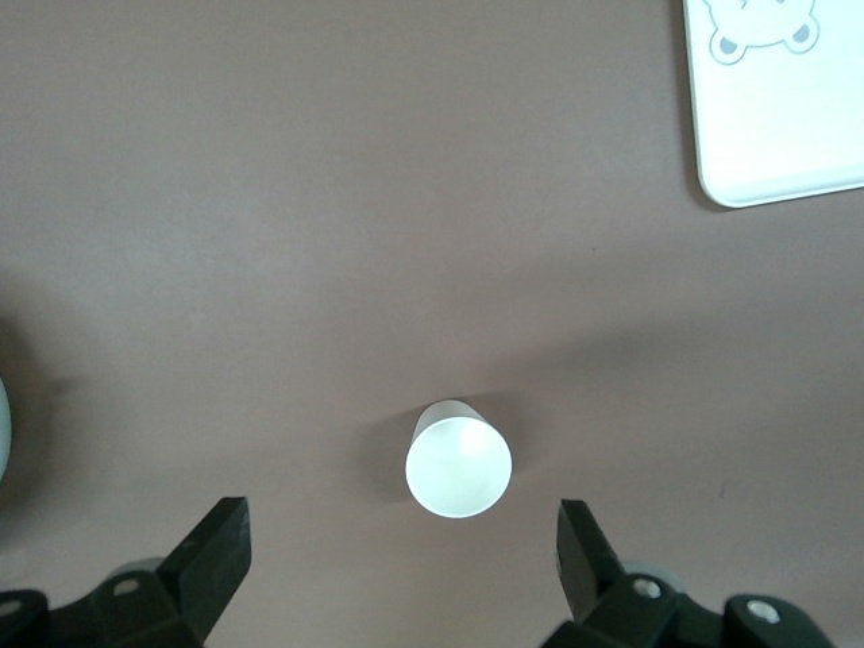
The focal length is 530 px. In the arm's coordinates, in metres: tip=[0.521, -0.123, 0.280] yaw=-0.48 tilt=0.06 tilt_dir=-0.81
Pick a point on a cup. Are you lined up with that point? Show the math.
Cup: at (458, 466)
Spot straight below the gripper: (406, 367)
Offset right in the picture ≈ 0.036 m
Offset up in the picture ≈ -0.060 m
Picture right, in the arm's axes = (cos(yaw), sin(yaw)) = (cos(-0.48), sin(-0.48)) = (0.887, -0.462)
Picture up, in the arm's axes = (-sin(yaw), cos(yaw)) = (0.462, 0.887)
Move = offset right * picture right + offset up * picture up = 0.036 * (0.887, -0.462) + (-0.060) * (0.462, 0.887) = (0.004, -0.070) m
Goal = tip + move = (0.521, -0.123) + (0.004, -0.070) = (0.525, -0.193) m
Distance to move = sqrt(0.004^2 + (-0.070)^2) = 0.070 m
Lined up (within 0.02 m)? 0.070 >= 0.02, so no
